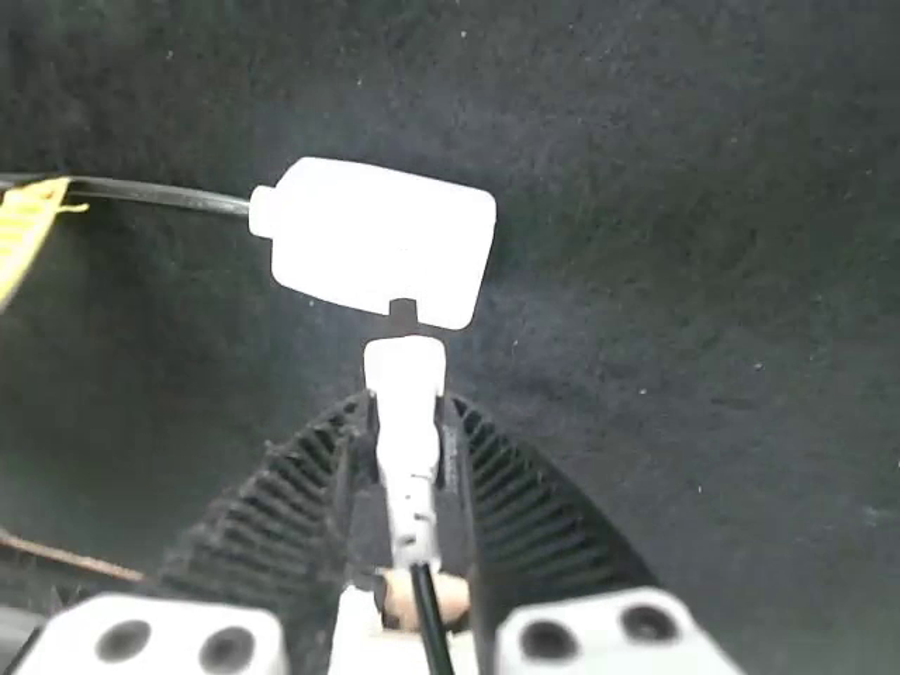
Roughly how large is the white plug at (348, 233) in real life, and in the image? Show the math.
True span ~ 5.7 cm
Edge pixels: (250, 212), (485, 264)
Span in pixels = sqrt((485 - 250)**2 + (264 - 212)**2) = 241 px
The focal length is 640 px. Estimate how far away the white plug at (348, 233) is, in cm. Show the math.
Distance from the camera = focal length * true span / span in pixels = 640 * 5.7 / 241 = 15.1 cm
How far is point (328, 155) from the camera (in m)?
0.149
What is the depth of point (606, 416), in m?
0.189
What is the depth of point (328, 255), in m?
0.146
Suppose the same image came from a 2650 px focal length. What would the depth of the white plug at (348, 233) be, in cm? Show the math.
Distance from the camera = focal length * true span / span in pixels = 2650 * 5.7 / 241 = 62.7 cm
